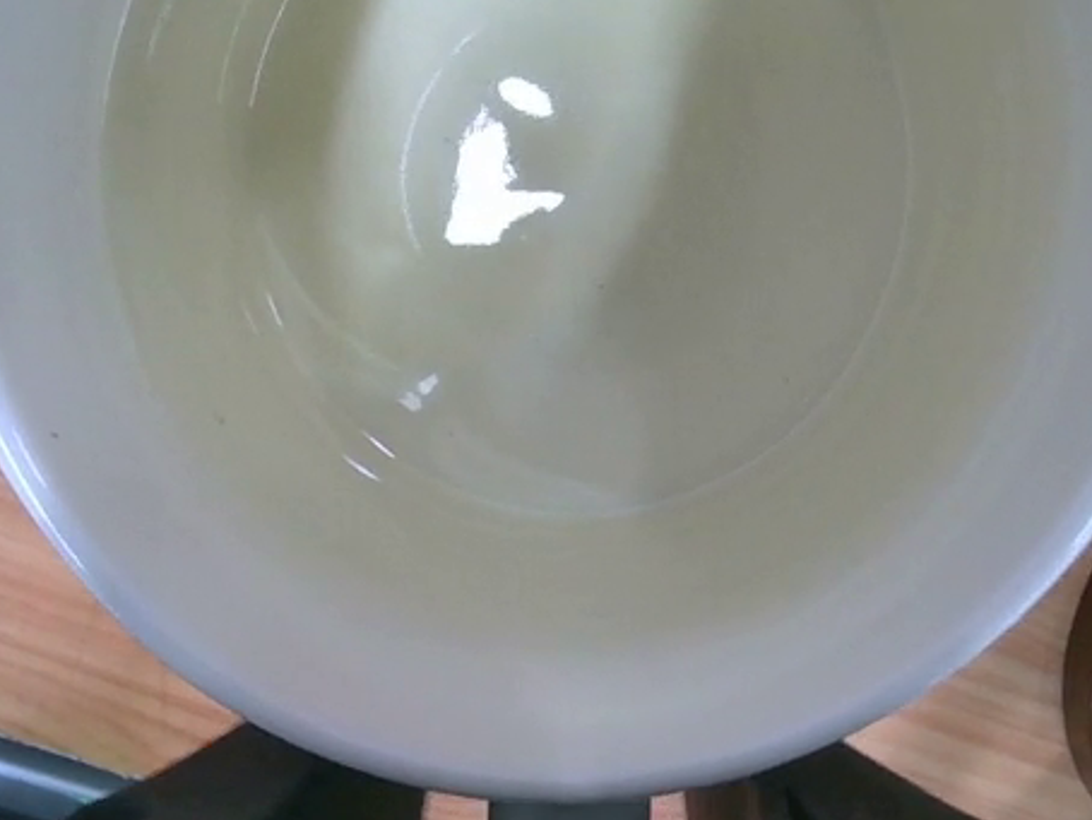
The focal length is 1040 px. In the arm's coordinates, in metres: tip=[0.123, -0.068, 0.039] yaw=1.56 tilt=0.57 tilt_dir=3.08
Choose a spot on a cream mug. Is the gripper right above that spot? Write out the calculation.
Cream mug: pixel (571, 299)
Going straight down, the gripper lands at: (552, 656)
Gap right in the image ~ 0.001 m
Gap up in the image ~ 0.051 m
Image right, in the arm's axes = (cos(yaw), sin(yaw)) = (cos(1.56), sin(1.56)) = (0.011, 1.000)
Image up, in the arm's axes = (-sin(yaw), cos(yaw)) = (-1.000, 0.011)
Move = gap right * image right + gap up * image up = 0.001 * (0.011, 1.000) + 0.051 * (-1.000, 0.011) = (-0.051, 0.002) m
New position = tip + move = (0.123, -0.068) + (-0.051, 0.002) = (0.072, -0.066) m
Distance to move = sqrt((-0.051)**2 + 0.002**2) = 0.051 m
Lined up (within 0.02 m)? 0.051 >= 0.02, so no
